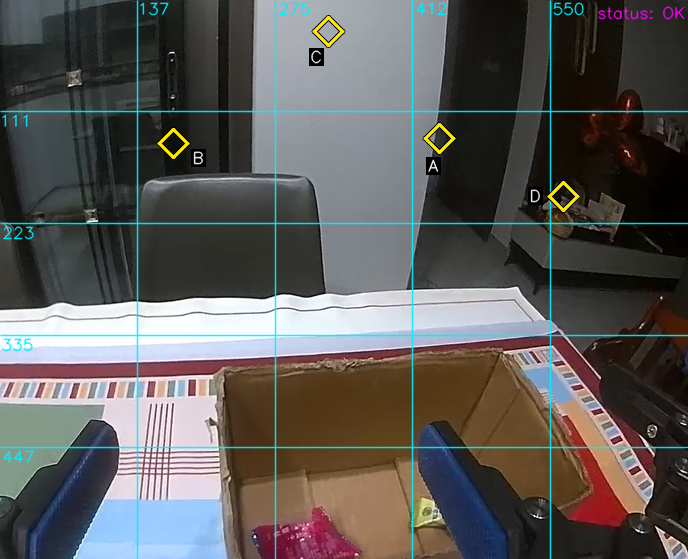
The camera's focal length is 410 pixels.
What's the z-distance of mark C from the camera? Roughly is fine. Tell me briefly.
Relative to the camera, mark C sits at a depth of 103 cm.

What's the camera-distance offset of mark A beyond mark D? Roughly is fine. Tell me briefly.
The depth gap between mark D and the farther mark A is 110 cm.

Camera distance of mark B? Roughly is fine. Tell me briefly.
Mark B has a depth from the camera of 118 cm.

